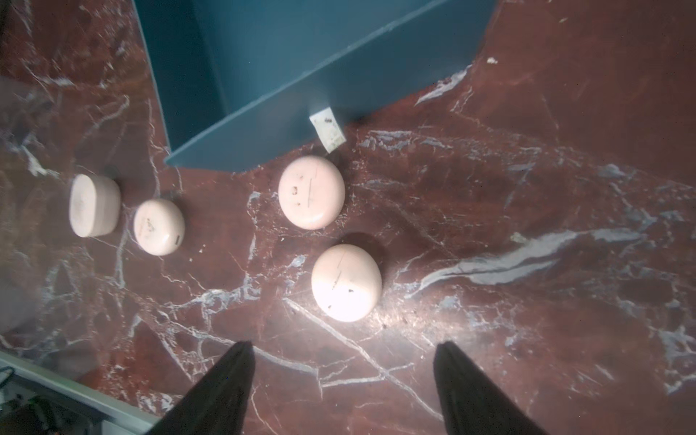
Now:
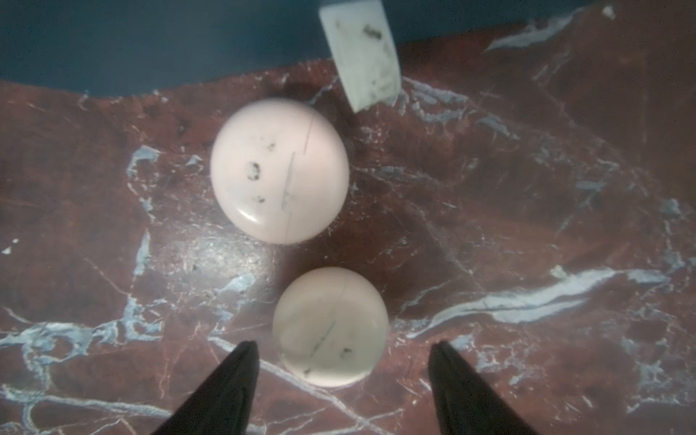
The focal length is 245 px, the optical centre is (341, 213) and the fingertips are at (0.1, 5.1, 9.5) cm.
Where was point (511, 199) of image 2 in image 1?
[459, 187]
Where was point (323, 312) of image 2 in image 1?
[333, 265]
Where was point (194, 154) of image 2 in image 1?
[274, 192]
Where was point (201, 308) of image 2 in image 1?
[278, 278]
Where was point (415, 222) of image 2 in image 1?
[393, 211]
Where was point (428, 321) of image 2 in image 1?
[418, 284]
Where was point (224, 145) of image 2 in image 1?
[282, 181]
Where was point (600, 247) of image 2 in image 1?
[551, 213]
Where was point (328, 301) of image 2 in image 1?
[336, 258]
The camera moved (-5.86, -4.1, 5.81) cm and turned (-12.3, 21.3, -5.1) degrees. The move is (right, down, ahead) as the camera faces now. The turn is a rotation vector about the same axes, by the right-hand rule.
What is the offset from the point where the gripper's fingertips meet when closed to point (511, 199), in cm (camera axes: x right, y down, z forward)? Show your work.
Match in image 1: (459, 187)
Lens distortion: small
With the camera's turn undone = (459, 187) rotated by (12.3, -21.3, 5.1) degrees = (366, 143)
Shift in x = 366 - 511 = -145 px
Pixels from centre = 366 - 341 = 25 px
Depth = (focal length × move right - pixels from centre × move ahead) / shift = (245 × (-5.86) - 25 × 5.81) / (-145) = (-1435.7 - 145.25) / (-145) = -1580.95 / (-145) = 10.9 cm
Right of the camera = (x - centre x) × depth / focal length = (511 - 341) × 10.9 / 245 = 7.6 cm
Down from the camera = (y - centre y) × depth / focal length = (199 - 213) × 10.9 / 245 = -0.6 cm
Offset = (right, down, depth) - fingertips = (7.6, -0.6, 10.9) - (0.1, 5.1, 9.5) = (7.5, -5.7, 1.4) cm
Between the fingers? no
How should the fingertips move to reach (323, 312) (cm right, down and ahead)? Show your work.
Match in image 1: (333, 265)
Lens distortion: small
With the camera's turn undone = (333, 265) rotated by (12.3, -21.3, 5.1) degrees = (235, 208)
Shift in y = 208 - 312 = -104 px
Pixels from centre = 208 - 213 = -5 px
Depth = (focal length × move down - pixels from centre × move ahead) / shift = (245 × (-4.1) - (-5) × 5.81) / (-104) = (-1004.5 - (-29.05)) / (-104) = -975.45 / (-104) = 9.4 cm
Right of the camera ≈ -0.7 cm
Down from the camera ≈ 3.5 cm
Offset = (right, down, depth) - fingertips = (-0.7, 3.5, 9.4) - (0.1, 5.1, 9.5) = (-0.8, -1.6, -0.1) cm
Between the fingers? maybe
